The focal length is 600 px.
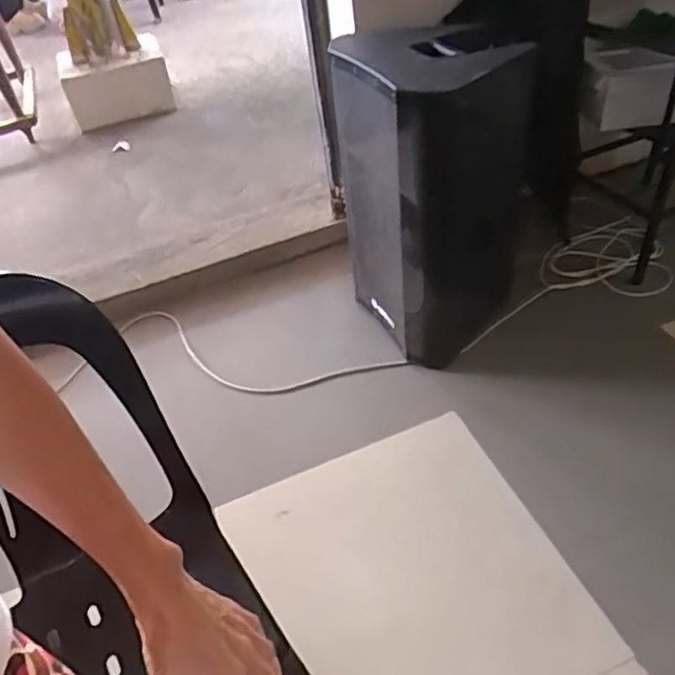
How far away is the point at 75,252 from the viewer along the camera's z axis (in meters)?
2.075

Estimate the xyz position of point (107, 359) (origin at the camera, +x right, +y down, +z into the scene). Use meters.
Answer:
(-0.275, 0.027, 0.715)

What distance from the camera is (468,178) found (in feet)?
3.997

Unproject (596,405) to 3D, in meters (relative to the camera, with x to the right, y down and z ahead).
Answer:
(0.596, 0.157, 1.378)

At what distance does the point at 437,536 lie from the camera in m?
1.231

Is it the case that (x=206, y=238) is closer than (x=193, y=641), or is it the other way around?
(x=193, y=641)

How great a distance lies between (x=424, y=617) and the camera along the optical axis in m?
1.124

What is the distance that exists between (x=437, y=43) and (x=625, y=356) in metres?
0.839

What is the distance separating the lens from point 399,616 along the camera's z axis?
112.9 centimetres

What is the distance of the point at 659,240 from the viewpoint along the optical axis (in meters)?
1.632

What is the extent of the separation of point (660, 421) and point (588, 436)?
0.498ft

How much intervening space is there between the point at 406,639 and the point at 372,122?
1015 mm

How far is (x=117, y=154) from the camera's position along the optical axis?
255.5cm

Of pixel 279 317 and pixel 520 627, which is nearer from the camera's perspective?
pixel 520 627

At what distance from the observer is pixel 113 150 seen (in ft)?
8.318

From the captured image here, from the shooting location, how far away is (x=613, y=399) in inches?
54.20

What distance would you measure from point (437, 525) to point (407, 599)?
0.543 ft

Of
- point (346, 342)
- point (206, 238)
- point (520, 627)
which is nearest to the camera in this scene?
point (520, 627)

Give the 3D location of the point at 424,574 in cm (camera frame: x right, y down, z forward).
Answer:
(17.1, 46.7, 118.0)

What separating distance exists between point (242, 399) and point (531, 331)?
0.753 metres

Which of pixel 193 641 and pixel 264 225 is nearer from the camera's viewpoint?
pixel 193 641

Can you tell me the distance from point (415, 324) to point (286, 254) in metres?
0.513

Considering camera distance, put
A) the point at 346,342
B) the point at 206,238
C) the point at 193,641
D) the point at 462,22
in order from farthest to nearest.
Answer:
the point at 206,238 → the point at 346,342 → the point at 462,22 → the point at 193,641
